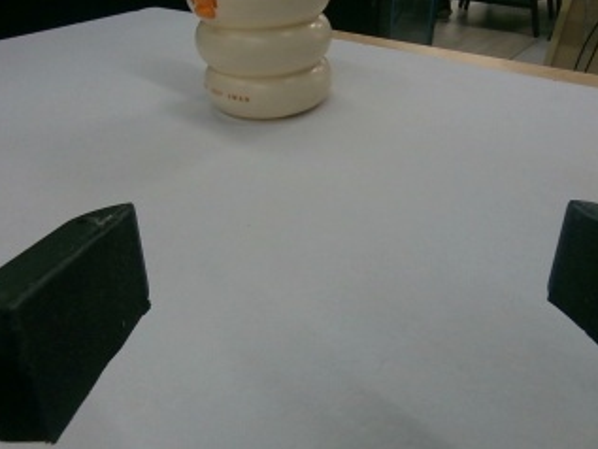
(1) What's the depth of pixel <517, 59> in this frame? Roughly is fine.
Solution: 98 inches
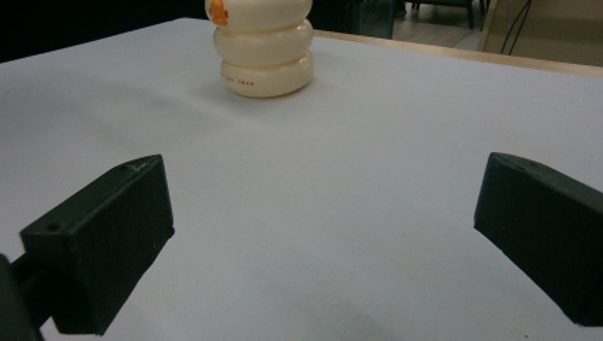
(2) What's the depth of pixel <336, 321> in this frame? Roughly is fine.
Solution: 5 inches
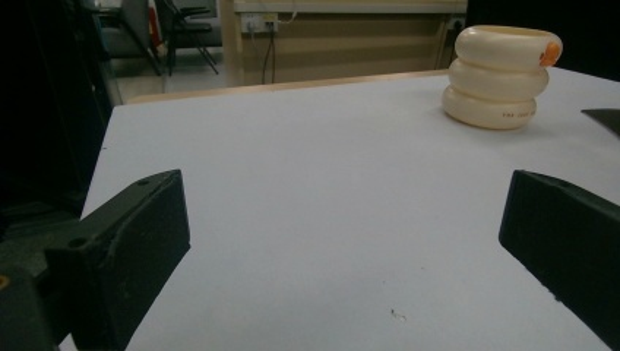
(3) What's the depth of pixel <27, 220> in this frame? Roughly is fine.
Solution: 47 inches
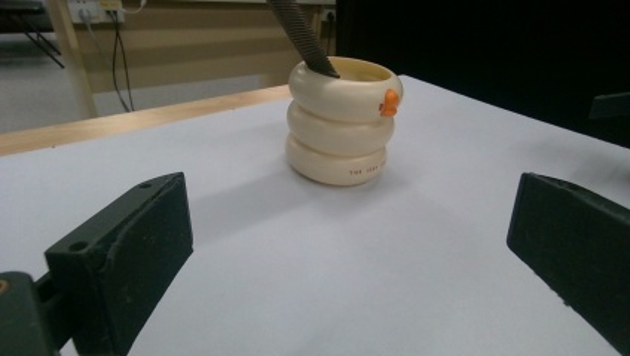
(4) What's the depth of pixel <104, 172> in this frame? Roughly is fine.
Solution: 11 inches
